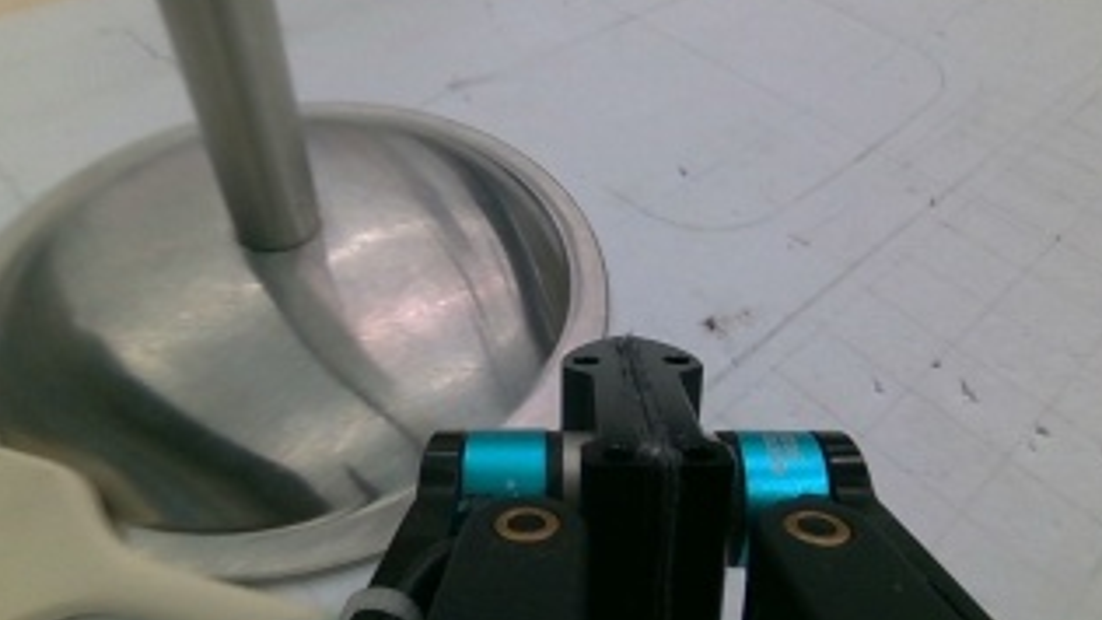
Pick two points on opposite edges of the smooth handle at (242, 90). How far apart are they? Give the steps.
Real size ≈ 1.7 cm
Endpoints: (196, 106), (289, 75)
Apparent size = √((289 − 196)² + (106 − 75)²) = 98 px
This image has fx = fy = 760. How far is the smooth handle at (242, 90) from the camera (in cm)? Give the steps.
Depth = focal length × real size ÷ apparent size = 760 × 1.7 ÷ 98 = 13.2 cm
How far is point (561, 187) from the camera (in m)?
0.210
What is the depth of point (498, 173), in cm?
20.9
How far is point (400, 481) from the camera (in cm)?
14.8
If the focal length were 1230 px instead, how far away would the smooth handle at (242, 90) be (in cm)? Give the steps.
Depth = focal length × real size ÷ apparent size = 1230 × 1.7 ÷ 98 = 21.3 cm
